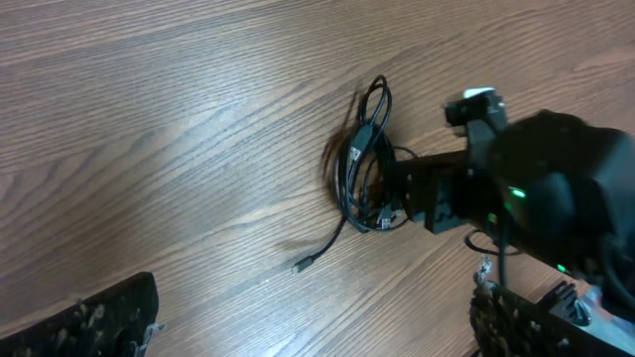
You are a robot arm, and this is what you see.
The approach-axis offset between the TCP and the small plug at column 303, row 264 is 24.0 cm.
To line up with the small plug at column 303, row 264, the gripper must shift left.
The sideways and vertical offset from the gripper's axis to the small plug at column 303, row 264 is 1.9 cm left and 19.6 cm down.
